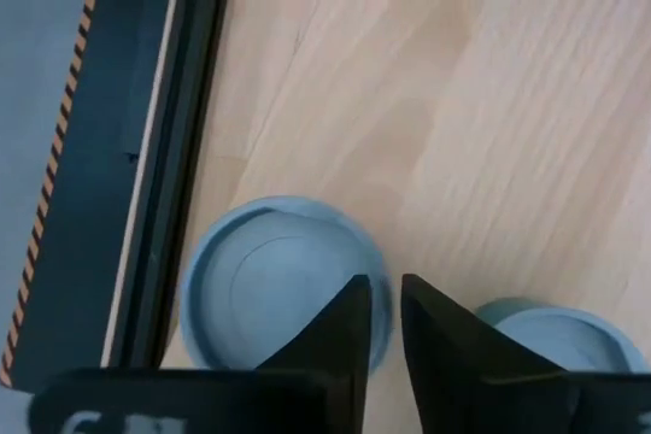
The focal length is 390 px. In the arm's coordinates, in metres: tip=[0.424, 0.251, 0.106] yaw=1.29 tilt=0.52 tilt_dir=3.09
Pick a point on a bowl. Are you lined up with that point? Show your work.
Bowl: at (283, 251)
Going straight down, the gripper lands at: (388, 287)
Error right in the image ≈ -0.029 m
Error up in the image ≈ 0.011 m
Image right, in the arm's axes = (cos(yaw), sin(yaw)) = (cos(1.29), sin(1.29)) = (0.277, 0.961)
Image up, in the arm's axes = (-sin(yaw), cos(yaw)) = (-0.961, 0.277)
Move = error right · image right + error up · image up = -0.029 · (0.277, 0.961) + 0.011 · (-0.961, 0.277) = (-0.019, -0.025) m
New position = tip + move = (0.424, 0.251) + (-0.019, -0.025) = (0.405, 0.226) m
Length of the move = √((-0.019)² + (-0.025)²) = 0.031 m
Lined up (within 0.02 m)? 0.031 ≥ 0.02, so no
